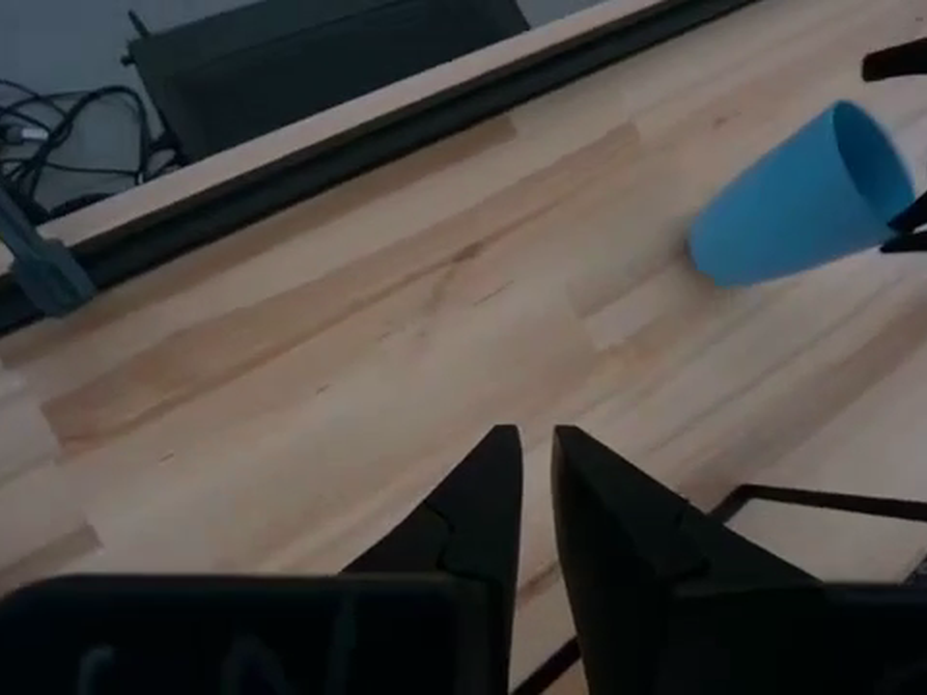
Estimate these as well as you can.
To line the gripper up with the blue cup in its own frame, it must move 16 mm up.
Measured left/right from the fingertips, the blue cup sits 152 mm to the right.
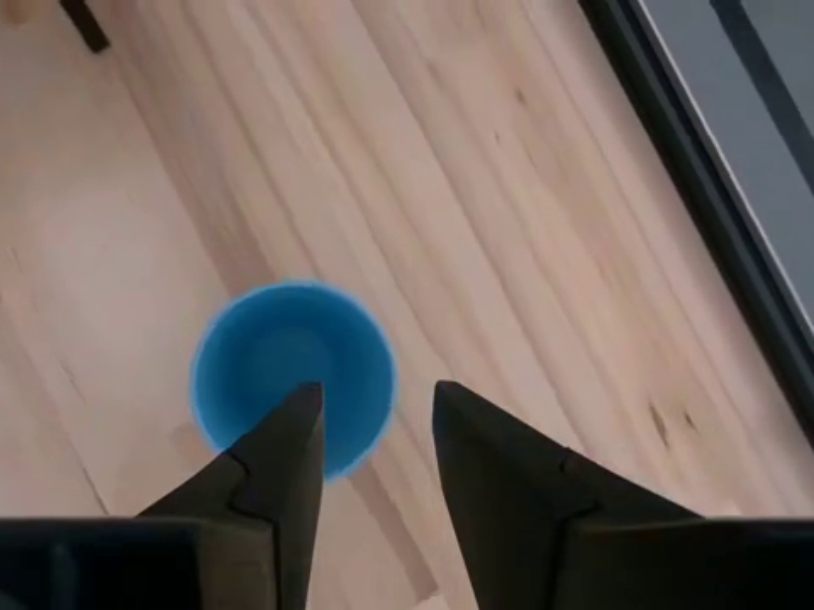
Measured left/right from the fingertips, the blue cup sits 33 mm to the left.
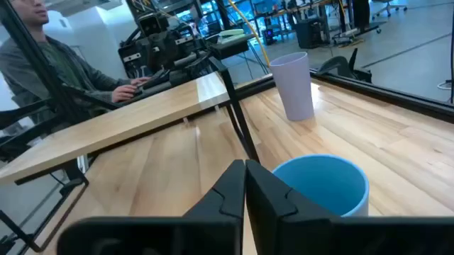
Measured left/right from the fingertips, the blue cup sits 84 mm to the right.
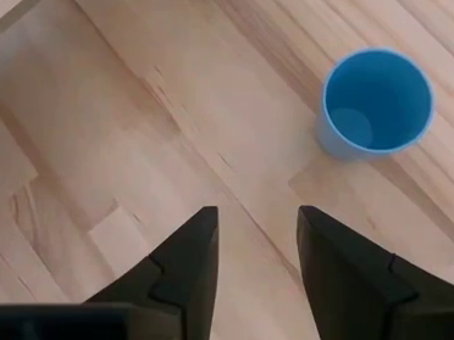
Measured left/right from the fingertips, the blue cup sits 129 mm to the right.
